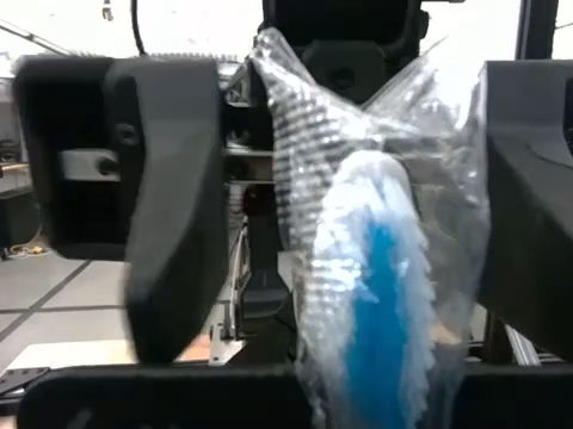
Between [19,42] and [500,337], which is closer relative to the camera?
[500,337]

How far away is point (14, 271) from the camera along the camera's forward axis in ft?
11.053

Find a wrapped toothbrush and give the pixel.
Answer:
[376,286]

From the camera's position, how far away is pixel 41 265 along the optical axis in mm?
3500

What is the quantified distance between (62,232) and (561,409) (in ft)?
0.434

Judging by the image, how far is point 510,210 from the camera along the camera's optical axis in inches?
2.58

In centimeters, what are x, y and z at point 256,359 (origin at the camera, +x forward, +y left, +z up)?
(6.0, 0.5, -2.3)

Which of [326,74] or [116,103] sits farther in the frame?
[326,74]

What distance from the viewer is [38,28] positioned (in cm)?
436.9

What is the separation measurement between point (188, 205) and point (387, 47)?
0.312ft

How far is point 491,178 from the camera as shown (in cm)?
7.3

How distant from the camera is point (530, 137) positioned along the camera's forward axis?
77mm

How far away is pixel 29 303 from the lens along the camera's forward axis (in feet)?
9.054

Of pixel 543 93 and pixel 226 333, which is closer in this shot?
pixel 543 93

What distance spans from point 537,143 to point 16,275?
3.975 m

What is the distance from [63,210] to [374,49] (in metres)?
0.111

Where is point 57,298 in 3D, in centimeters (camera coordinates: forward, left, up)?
(285.0, 169.2, -62.3)

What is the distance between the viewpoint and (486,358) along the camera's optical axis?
23.48 inches
